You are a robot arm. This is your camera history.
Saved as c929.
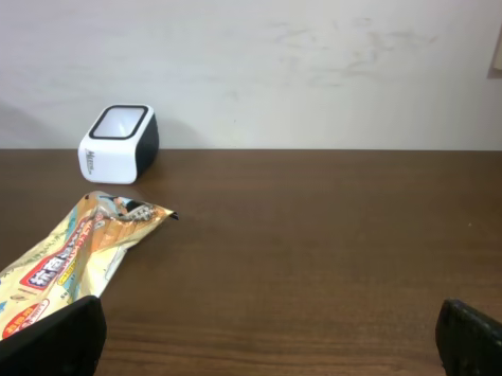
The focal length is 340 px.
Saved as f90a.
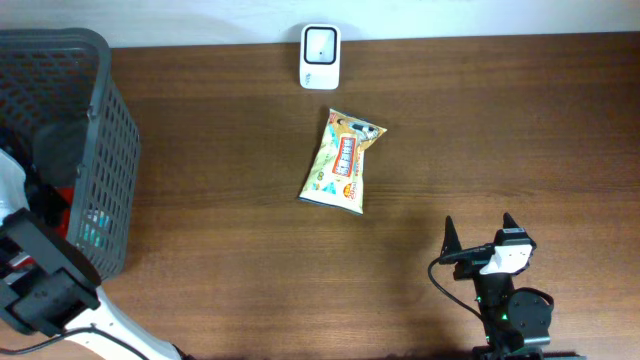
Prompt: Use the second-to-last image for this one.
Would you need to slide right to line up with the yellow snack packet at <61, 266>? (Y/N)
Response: N.

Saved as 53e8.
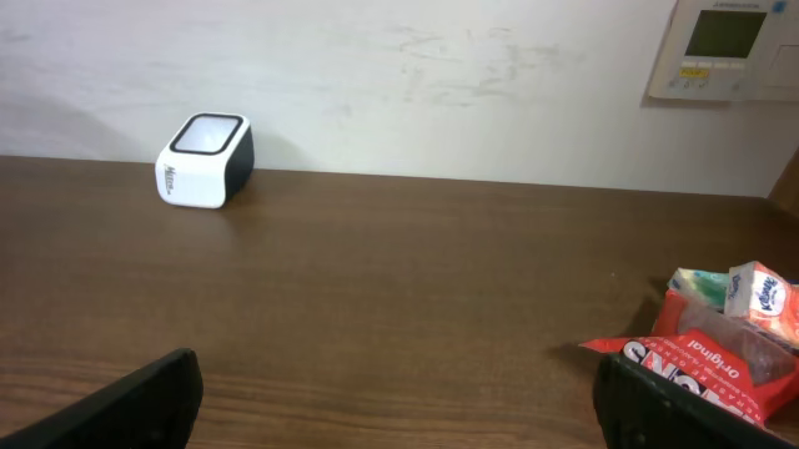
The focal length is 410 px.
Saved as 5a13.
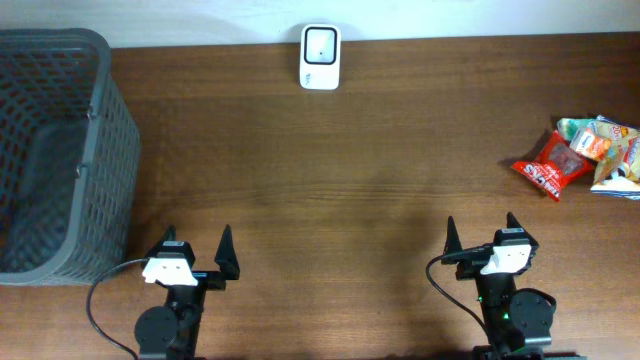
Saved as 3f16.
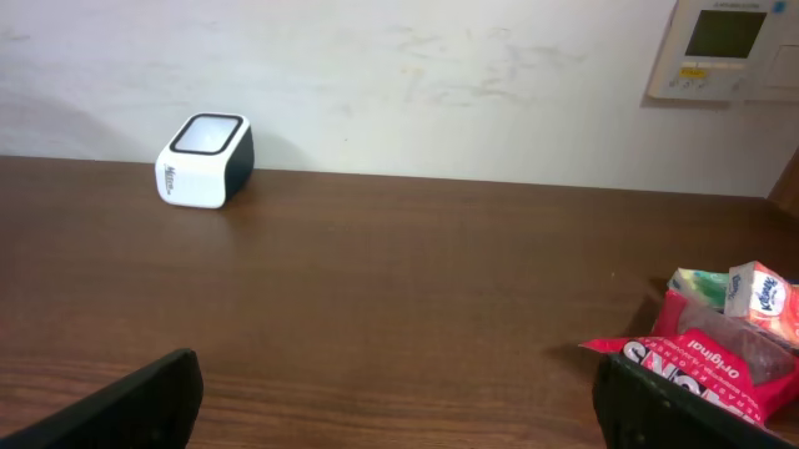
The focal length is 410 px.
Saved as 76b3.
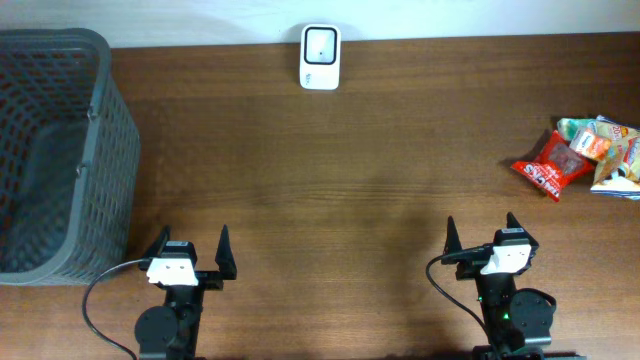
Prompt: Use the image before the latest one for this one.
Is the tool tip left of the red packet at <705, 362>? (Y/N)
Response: Y.

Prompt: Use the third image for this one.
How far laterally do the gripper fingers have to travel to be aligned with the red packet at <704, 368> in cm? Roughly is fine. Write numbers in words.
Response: Right by twenty centimetres.

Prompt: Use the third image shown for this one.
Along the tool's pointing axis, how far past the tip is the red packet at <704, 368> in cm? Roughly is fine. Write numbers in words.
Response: Thirteen centimetres.

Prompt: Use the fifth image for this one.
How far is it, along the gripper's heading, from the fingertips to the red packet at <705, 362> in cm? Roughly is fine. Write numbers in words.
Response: Thirteen centimetres.

